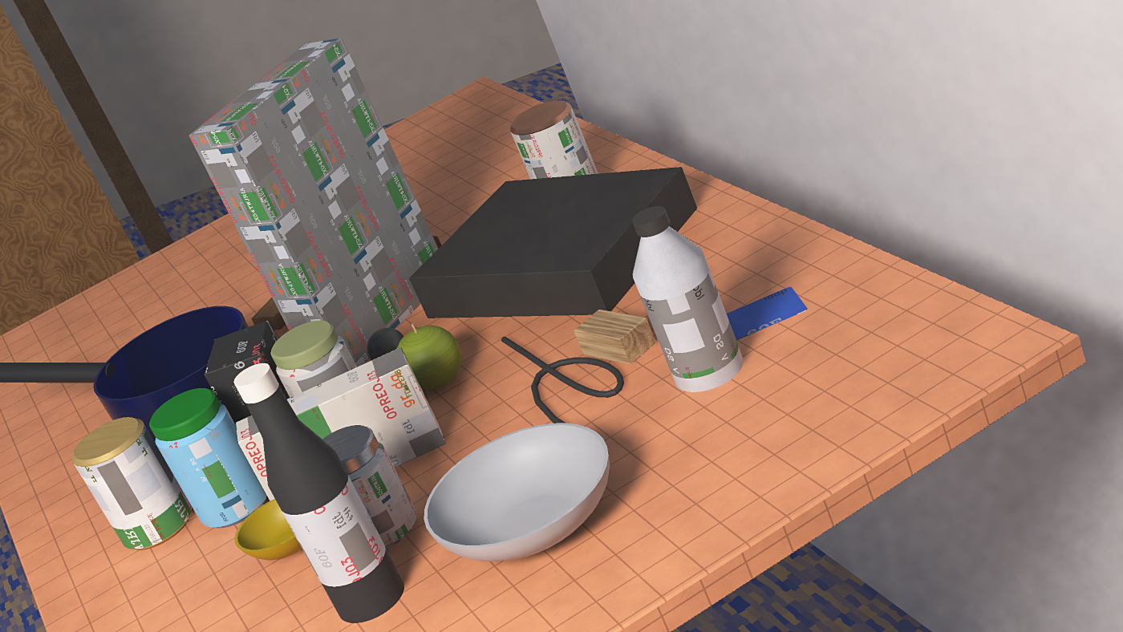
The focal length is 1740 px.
* **sensor-to-block at column 614, row 336 distance:** 1.62 m
* **camera depth of the point at column 990, row 572:** 2.13 m
* **camera-to-box at column 319, row 196 distance:** 1.79 m
* **3D dist the can at column 132, row 483 to the block at column 614, row 336:** 0.47 m
